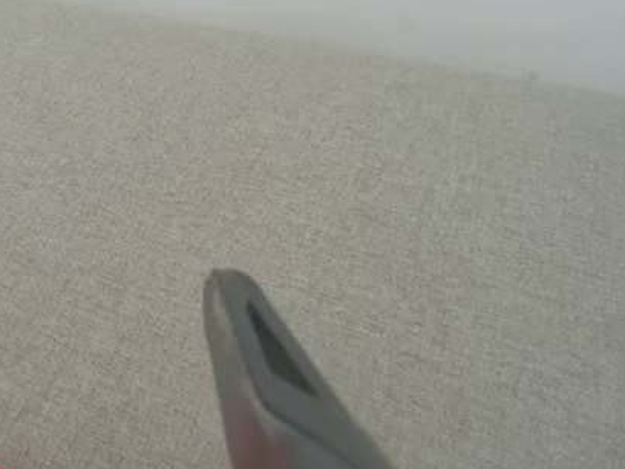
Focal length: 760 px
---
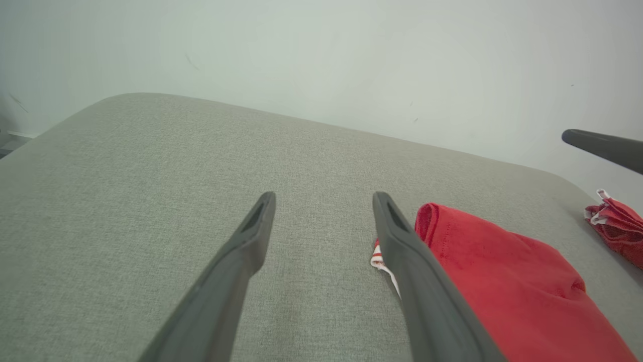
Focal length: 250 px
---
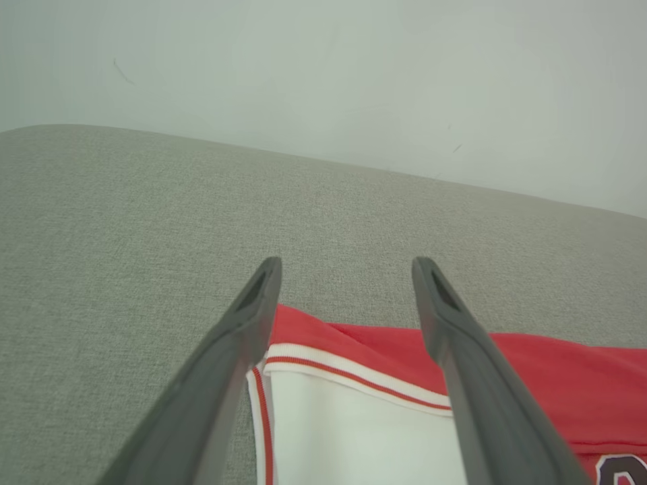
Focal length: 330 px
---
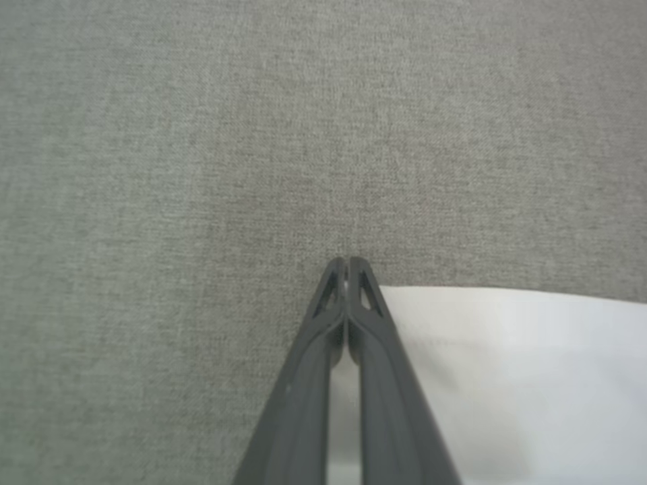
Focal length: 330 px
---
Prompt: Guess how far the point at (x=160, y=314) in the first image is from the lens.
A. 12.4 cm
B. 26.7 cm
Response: B

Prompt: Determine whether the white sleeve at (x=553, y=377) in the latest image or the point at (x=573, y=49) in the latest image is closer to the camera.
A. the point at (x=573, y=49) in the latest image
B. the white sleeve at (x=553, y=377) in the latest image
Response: B

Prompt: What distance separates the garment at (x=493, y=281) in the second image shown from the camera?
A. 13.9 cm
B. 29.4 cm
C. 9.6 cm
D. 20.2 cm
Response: D

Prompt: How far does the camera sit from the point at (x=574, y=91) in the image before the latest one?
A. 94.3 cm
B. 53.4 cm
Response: B

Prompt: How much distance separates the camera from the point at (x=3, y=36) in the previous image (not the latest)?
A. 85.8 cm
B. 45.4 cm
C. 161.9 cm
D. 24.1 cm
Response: B

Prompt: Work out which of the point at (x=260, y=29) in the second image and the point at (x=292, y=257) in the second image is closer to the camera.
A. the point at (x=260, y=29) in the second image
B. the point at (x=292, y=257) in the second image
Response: B

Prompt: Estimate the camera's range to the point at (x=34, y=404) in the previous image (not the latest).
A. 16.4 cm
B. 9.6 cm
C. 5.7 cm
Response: A

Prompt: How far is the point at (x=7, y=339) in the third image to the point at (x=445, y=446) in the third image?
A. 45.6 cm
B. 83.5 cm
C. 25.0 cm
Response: C

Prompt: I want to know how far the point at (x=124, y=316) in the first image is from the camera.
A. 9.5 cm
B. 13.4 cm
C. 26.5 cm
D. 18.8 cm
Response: C

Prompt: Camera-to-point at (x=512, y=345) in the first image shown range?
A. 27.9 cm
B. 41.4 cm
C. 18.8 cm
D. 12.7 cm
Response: A

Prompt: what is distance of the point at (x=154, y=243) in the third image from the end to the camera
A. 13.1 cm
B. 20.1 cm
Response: B

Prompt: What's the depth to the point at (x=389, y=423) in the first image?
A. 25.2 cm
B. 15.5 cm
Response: A

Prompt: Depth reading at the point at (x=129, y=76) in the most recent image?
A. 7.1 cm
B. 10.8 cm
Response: B

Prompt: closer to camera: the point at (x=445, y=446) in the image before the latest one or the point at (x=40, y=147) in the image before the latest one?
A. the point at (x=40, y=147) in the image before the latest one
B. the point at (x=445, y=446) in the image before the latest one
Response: B

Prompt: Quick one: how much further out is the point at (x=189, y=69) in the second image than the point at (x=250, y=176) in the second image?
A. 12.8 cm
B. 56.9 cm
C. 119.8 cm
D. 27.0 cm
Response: D

